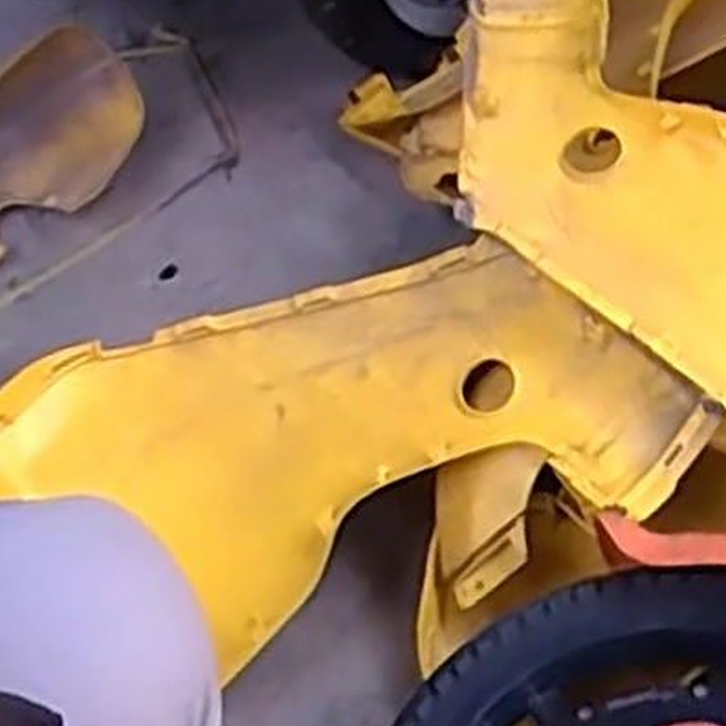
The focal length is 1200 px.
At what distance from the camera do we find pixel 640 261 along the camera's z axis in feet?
2.785

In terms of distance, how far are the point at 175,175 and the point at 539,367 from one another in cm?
54.0

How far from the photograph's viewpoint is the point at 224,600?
2.856 feet

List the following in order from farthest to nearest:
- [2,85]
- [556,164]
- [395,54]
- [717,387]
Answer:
[395,54] > [2,85] > [556,164] > [717,387]

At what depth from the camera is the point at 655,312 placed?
829 mm

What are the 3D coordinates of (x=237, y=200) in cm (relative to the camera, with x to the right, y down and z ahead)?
(-13.3, -17.3, 126.7)

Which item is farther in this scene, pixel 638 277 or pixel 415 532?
pixel 415 532

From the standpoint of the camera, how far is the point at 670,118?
2.852ft

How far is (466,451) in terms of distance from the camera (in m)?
0.865

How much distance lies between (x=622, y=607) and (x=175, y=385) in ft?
1.366

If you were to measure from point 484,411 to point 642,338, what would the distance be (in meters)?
0.132

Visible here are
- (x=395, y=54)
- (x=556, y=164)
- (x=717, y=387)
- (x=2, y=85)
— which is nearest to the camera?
(x=717, y=387)

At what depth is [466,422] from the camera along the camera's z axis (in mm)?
887

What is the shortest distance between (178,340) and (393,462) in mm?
241

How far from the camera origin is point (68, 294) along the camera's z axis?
3.842ft

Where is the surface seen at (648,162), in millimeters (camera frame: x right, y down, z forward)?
(212, -150, 878)

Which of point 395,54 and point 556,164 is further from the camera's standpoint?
point 395,54

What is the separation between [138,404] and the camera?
3.276 feet

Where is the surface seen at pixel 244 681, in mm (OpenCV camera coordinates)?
(-90, 241, 934)

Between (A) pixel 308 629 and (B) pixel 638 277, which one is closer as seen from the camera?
(B) pixel 638 277

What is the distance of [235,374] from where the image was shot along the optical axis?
3.208 feet

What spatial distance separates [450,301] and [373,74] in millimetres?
535

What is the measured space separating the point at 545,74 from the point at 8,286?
0.565 meters
